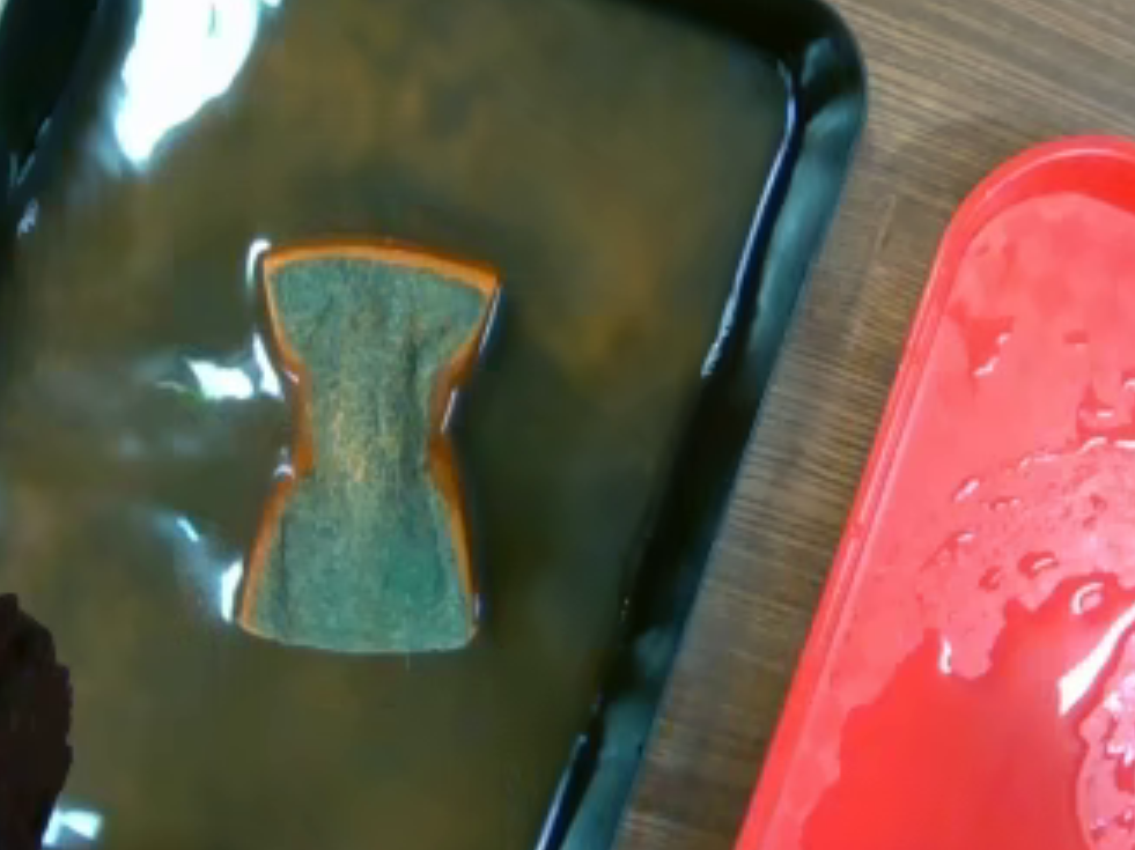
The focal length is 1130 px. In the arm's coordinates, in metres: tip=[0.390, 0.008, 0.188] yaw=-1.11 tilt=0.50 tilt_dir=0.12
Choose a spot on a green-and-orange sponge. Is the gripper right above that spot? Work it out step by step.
Green-and-orange sponge: at (369, 449)
Going straight down, the gripper lands at: (476, 421)
Error right in the picture ≈ -0.026 m
Error up in the picture ≈ -0.003 m
Picture right, in the arm's axes = (cos(yaw), sin(yaw)) = (cos(-1.11), sin(-1.11)) = (0.445, -0.896)
Picture up, in the arm's axes = (-sin(yaw), cos(yaw)) = (0.896, 0.445)
Move = error right · picture right + error up · picture up = -0.026 · (0.445, -0.896) + (-0.003) · (0.896, 0.445) = (-0.014, 0.022) m
New position = tip + move = (0.390, 0.008) + (-0.014, 0.022) = (0.376, 0.030) m
Length of the move = √((-0.014)² + 0.022²) = 0.026 m
Lined up (within 0.02 m)? 0.026 ≥ 0.02, so no
